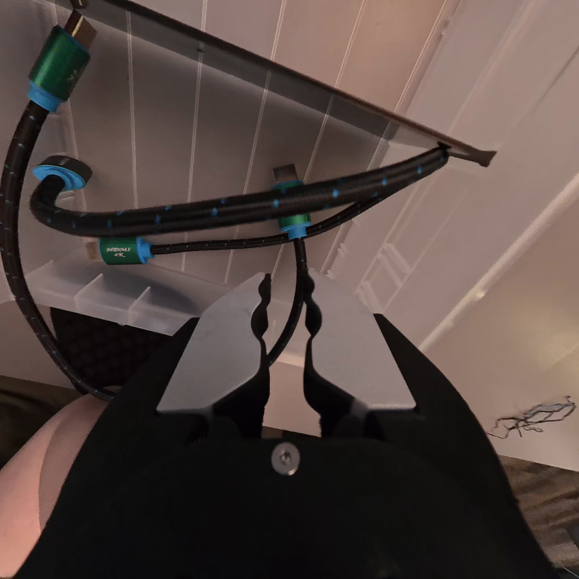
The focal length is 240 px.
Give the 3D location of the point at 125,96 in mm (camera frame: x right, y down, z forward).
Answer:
(-89, -105, 132)

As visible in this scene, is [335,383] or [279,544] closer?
[279,544]

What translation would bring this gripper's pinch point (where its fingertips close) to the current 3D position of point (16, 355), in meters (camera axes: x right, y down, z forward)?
(-0.290, 0.078, 0.115)

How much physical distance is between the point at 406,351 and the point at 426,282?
29mm

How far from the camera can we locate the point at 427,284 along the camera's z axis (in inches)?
3.61

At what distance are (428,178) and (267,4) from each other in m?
0.11

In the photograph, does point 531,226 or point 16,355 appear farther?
point 16,355

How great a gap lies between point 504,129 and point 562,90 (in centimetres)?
1.3

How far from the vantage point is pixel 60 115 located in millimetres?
138

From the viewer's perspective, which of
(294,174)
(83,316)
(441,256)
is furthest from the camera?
(83,316)

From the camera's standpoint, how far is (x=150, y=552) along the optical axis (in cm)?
3.9

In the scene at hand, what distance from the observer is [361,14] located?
0.11m

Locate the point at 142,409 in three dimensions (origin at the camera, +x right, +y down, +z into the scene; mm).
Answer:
(-38, 31, 63)

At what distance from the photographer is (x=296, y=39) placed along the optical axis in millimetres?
118

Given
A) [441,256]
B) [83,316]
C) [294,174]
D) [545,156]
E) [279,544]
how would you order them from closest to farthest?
[279,544]
[545,156]
[441,256]
[294,174]
[83,316]

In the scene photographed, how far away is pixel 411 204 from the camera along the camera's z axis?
110mm

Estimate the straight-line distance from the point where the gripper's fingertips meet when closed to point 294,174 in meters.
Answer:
0.06

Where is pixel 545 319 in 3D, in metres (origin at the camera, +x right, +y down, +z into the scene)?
(0.225, 0.026, 0.213)

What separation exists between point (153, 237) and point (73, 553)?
0.566ft

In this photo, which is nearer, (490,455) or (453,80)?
(490,455)

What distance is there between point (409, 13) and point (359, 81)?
0.03m

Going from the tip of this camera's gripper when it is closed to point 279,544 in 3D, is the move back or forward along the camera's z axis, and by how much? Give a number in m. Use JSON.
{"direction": "back", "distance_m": 0.105}

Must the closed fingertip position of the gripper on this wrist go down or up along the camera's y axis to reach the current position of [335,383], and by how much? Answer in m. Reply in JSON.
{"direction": "down", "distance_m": 0.034}

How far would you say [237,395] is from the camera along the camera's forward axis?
67mm

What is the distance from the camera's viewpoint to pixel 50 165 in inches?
4.75

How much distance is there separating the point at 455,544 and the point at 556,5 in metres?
0.13

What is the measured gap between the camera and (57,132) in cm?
13.9
